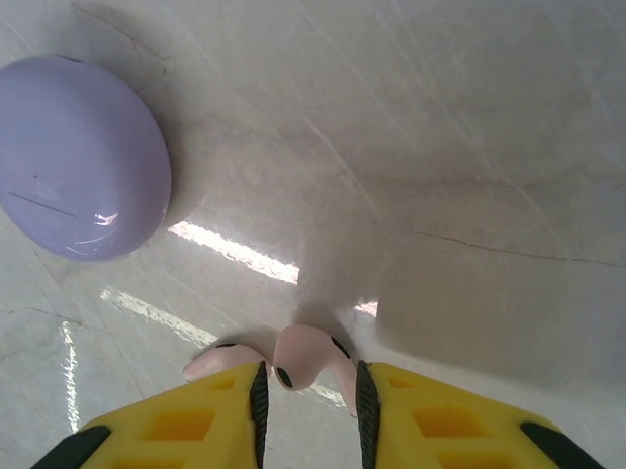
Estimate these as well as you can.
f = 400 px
the spot at [162, 343] depth from viewpoint (m) ... 0.129
distance from camera to the spot at [351, 245] (m) ... 0.093
Euclidean distance the pink bud at [301, 359] to the purple case at [75, 157] (m) ... 0.068
depth reading for the pink bud at [301, 359] (m) ... 0.097
nearer of the spot at [517, 20] and the spot at [133, 62] ... spot at [517, 20]
the spot at [162, 343] to the bench at [441, 142] straight line (m) ... 0.105
spatial distance the spot at [351, 245] to the spot at [407, 325] (m) ... 0.024
the spot at [517, 20] → the spot at [89, 309] length (m) ... 0.144
